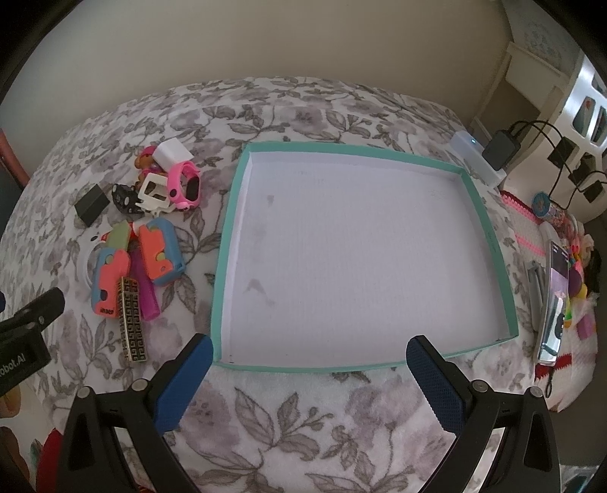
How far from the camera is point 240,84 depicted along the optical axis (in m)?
0.364

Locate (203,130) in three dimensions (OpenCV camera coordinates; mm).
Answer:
(-163, -214, 292)

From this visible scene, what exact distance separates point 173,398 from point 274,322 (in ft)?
0.416

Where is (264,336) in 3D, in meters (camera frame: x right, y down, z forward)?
(-0.035, 0.057, 0.184)

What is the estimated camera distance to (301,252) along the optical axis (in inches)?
8.45

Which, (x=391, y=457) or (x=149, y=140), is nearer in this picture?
(x=391, y=457)

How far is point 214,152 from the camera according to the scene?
270mm

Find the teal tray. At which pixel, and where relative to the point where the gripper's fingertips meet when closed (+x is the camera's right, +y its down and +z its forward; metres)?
(489, 242), offset (0.216, -0.066, 0.086)

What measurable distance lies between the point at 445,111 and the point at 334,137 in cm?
34.5

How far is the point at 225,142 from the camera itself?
278 millimetres

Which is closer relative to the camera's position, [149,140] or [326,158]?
[326,158]

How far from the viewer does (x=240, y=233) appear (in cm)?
21.9

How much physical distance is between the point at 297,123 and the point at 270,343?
0.299 m

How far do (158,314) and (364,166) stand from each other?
28.1cm

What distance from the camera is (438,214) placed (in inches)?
9.65

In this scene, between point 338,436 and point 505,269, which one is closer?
point 338,436

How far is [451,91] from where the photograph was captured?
372 mm

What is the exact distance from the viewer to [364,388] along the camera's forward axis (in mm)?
170
